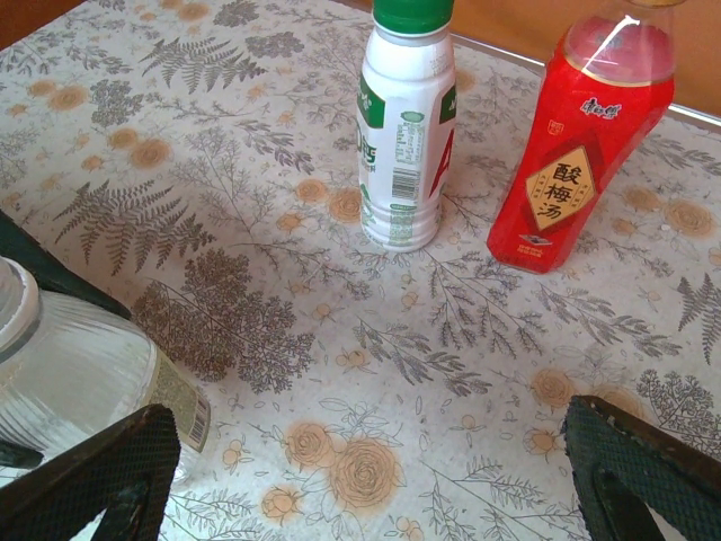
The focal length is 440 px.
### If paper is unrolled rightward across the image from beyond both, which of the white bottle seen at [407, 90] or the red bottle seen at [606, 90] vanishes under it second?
The red bottle.

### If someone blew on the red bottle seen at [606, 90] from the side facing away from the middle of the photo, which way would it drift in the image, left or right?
Left.

